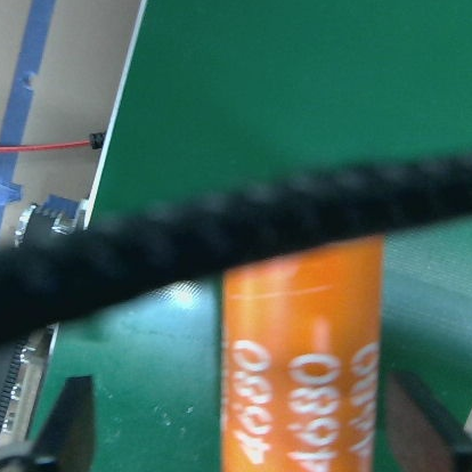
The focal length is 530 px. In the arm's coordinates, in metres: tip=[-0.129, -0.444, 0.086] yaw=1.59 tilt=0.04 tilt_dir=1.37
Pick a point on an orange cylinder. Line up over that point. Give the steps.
Orange cylinder: at (302, 311)
Where the gripper would land: (236, 390)
Offset right in the picture ≈ 0.013 m
Offset up in the picture ≈ 0.035 m
Picture right, in the arm's axes = (cos(yaw), sin(yaw)) = (cos(1.59), sin(1.59)) = (-0.019, 1.000)
Picture up, in the arm's axes = (-sin(yaw), cos(yaw)) = (-1.000, -0.019)
Move = offset right * picture right + offset up * picture up = 0.013 * (-0.019, 1.000) + 0.035 * (-1.000, -0.019) = (-0.035, 0.012) m
Target = tip + move = (-0.129, -0.444) + (-0.035, 0.012) = (-0.164, -0.432) m
Length of the move = sqrt((-0.035)^2 + 0.012^2) = 0.037 m
Already lined up (within 0.02 m)? 0.037 >= 0.02, so no
